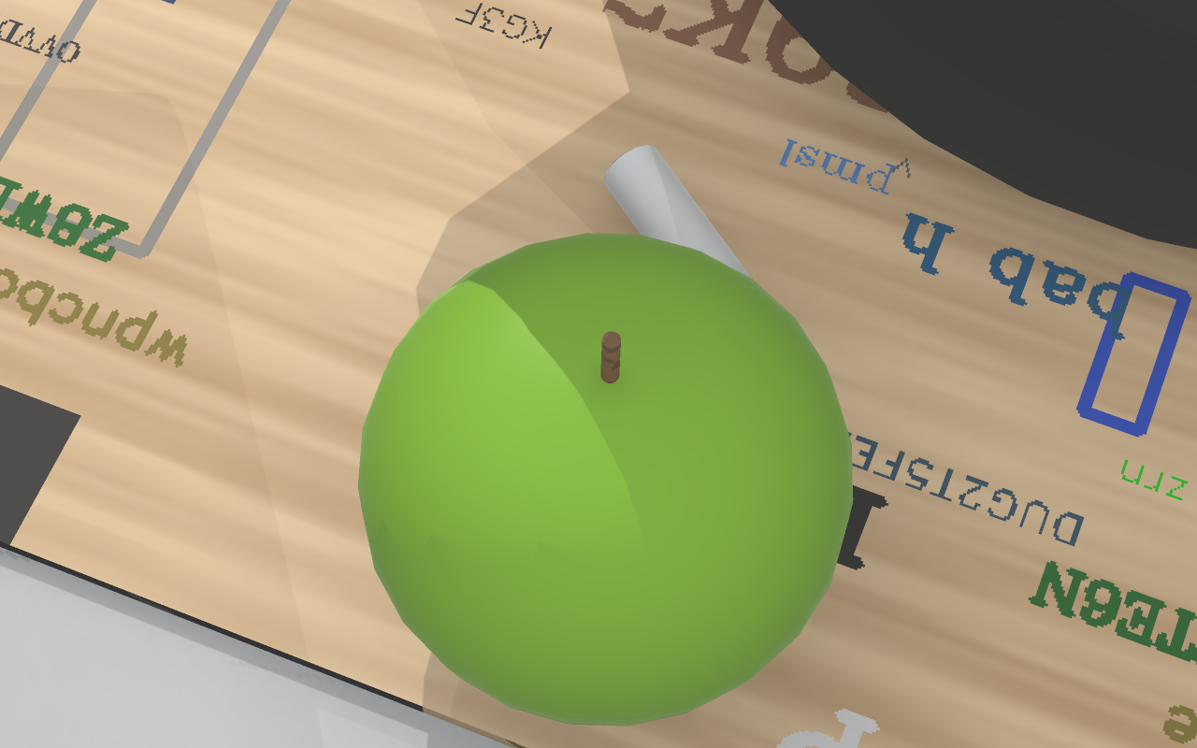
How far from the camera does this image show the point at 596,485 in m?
0.335

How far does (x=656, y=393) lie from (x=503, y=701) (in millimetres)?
53

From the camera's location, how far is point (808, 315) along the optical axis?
16.51 inches

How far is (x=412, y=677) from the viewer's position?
15.34 inches

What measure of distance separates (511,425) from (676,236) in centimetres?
8.5

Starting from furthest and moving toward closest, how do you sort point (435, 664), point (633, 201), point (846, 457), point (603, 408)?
point (633, 201)
point (435, 664)
point (846, 457)
point (603, 408)

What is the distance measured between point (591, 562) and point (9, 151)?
0.152 metres

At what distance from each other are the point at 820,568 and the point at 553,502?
0.043 metres

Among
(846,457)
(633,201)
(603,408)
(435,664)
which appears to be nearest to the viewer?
(603,408)

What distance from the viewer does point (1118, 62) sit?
43.3 centimetres

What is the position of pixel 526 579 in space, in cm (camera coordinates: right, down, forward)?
(-1.0, 2.7, 33.8)

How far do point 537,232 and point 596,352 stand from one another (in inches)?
3.46

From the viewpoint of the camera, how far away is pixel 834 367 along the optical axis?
415 mm

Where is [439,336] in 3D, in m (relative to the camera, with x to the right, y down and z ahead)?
(-0.022, -0.005, 0.352)

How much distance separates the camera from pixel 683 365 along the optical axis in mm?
342

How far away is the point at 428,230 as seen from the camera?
1.397 feet

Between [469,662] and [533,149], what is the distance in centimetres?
11.3

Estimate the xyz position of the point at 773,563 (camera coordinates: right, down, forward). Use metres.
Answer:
(0.024, 0.026, 0.344)

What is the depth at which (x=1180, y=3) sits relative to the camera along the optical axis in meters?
0.444

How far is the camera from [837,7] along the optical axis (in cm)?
43.1

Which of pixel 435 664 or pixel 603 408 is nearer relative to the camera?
pixel 603 408

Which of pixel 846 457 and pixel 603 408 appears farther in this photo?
pixel 846 457

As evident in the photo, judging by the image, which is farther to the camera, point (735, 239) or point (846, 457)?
point (735, 239)
